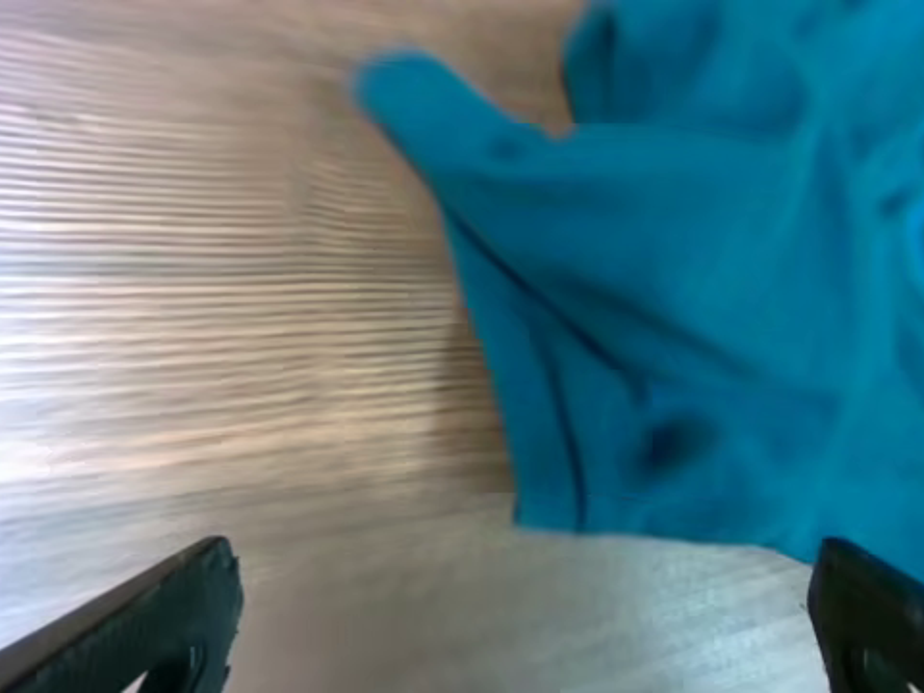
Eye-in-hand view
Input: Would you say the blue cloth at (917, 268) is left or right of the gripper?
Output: right
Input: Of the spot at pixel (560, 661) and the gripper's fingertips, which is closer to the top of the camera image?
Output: the gripper's fingertips
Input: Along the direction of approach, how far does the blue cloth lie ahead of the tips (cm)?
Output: 17.5
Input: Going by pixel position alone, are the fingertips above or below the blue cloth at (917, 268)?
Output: below
